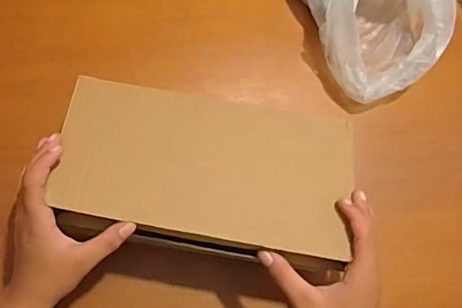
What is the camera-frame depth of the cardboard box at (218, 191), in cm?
45.1
